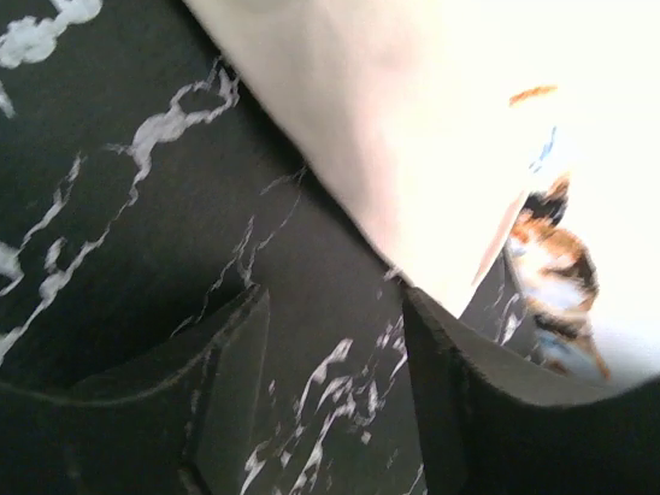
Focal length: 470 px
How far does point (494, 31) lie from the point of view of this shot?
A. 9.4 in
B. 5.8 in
A. 9.4 in
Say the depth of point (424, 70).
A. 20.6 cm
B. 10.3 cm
A. 20.6 cm
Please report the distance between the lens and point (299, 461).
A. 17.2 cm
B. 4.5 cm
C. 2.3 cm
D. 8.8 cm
A. 17.2 cm
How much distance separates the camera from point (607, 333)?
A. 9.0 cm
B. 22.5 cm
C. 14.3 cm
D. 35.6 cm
D. 35.6 cm
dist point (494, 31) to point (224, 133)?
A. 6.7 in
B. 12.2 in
A. 6.7 in
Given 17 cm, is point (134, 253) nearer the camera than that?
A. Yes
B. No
A. Yes
